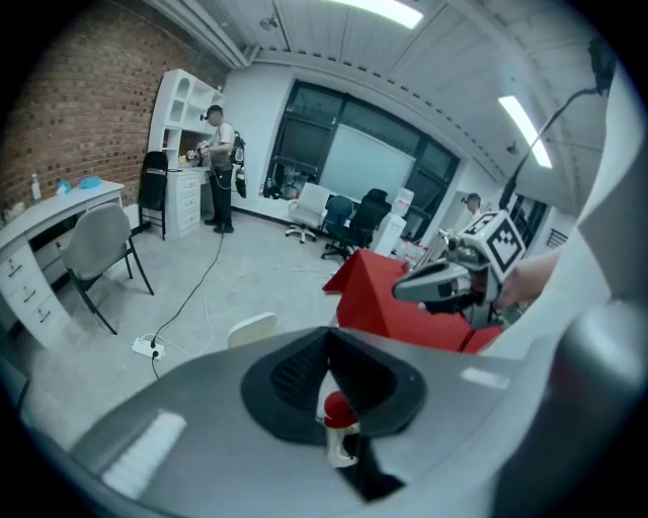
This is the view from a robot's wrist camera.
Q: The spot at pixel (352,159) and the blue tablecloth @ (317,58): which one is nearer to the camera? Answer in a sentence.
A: This image doesn't seem to have a blue tablecloth in it.
Q: Kindly provide the distance between the spot at pixel (435,148) and the person @ (221,168). Roughly is fine. Answer in a sentence.
A: The distance from the spot at pixel (435,148) to the person @ (221,168) is 386 centimeters.
Q: camera to the spot at pixel (400,309) distance pls
Roughly is fine. Answer in a sentence.
A: From the look of it, the spot at pixel (400,309) is 43 centimeters from the camera.
Q: Checking: how far is the spot at pixel (276,213) from the spot at pixel (318,151)? Roughly is fine. Answer in a sentence.
A: The straight-line distance between the spot at pixel (276,213) and the spot at pixel (318,151) is 136 centimeters.
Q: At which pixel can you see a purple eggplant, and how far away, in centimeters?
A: I can't tell, because I don't see any purple eggplant.
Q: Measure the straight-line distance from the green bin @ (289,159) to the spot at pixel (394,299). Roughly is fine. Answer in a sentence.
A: This image doesn't seem to have a green bin in it.
